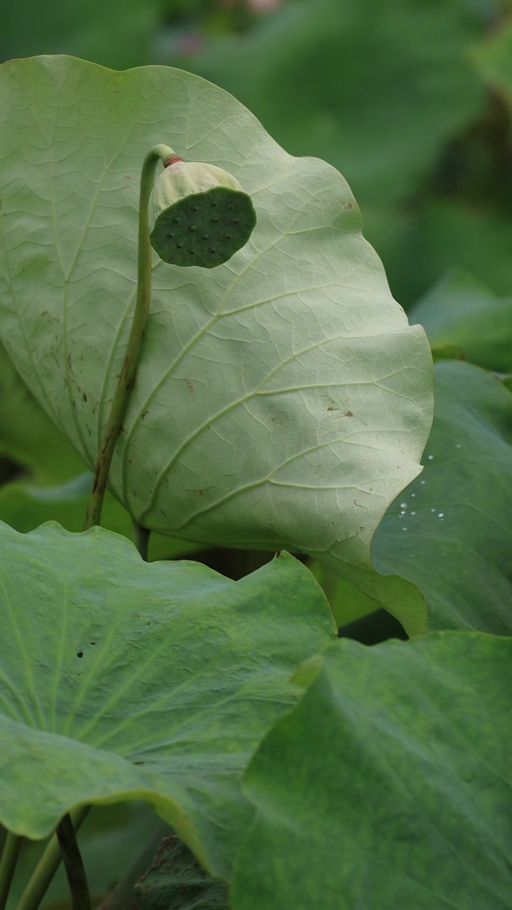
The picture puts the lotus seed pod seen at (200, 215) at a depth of 1.16 m.
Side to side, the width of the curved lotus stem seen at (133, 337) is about 0.01 m.
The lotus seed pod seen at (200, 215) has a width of 0.09 m.
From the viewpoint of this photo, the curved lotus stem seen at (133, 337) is 1.34 m away.
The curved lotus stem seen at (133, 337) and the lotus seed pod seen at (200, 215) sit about 0.21 m from each other.
